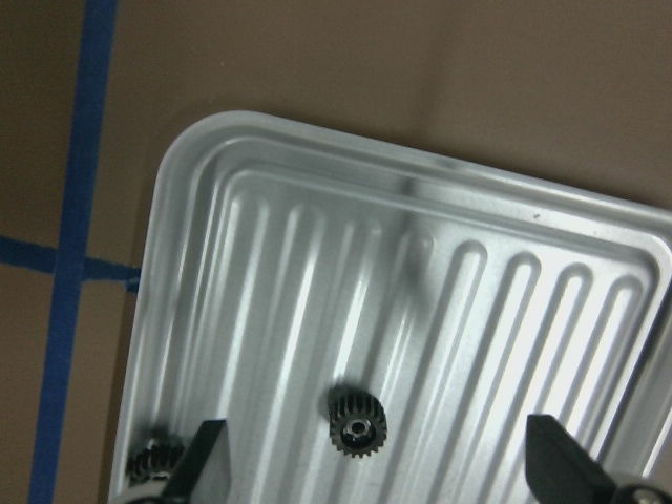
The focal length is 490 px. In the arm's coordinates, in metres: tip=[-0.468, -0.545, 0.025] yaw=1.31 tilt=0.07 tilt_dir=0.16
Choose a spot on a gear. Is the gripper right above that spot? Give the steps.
Gear: pixel (358, 424)
Where the gripper would land: (368, 397)
Error right in the picture ≈ -0.004 m
Error up in the picture ≈ -0.011 m
Picture right, in the arm's axes = (cos(yaw), sin(yaw)) = (cos(1.31), sin(1.31)) = (0.258, 0.966)
Picture up, in the arm's axes = (-sin(yaw), cos(yaw)) = (-0.966, 0.258)
Move = error right × picture right + error up × picture up = -0.004 × (0.258, 0.966) + (-0.011) × (-0.966, 0.258) = (0.010, -0.007) m
New position = tip + move = (-0.468, -0.545) + (0.010, -0.007) = (-0.458, -0.552) m
Length of the move = √(0.010² + (-0.007)²) = 0.012 m
Lined up (within 0.02 m)? 0.012 < 0.02, so yes
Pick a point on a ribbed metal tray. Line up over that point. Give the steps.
Ribbed metal tray: pixel (318, 257)
Where the gripper would land: (368, 397)
Error right in the picture ≈ -0.017 m
Error up in the picture ≈ 0.052 m
Picture right, in the arm's axes = (cos(yaw), sin(yaw)) = (cos(1.31), sin(1.31)) = (0.258, 0.966)
Picture up, in the arm's axes = (-sin(yaw), cos(yaw)) = (-0.966, 0.258)
Move = error right × picture right + error up × picture up = -0.017 × (0.258, 0.966) + 0.052 × (-0.966, 0.258) = (-0.055, -0.003) m
New position = tip + move = (-0.468, -0.545) + (-0.055, -0.003) = (-0.523, -0.548) m
Length of the move = √((-0.055)² + (-0.003)²) = 0.055 m
Lined up already (within 0.02 m)? 0.055 ≥ 0.02, so no
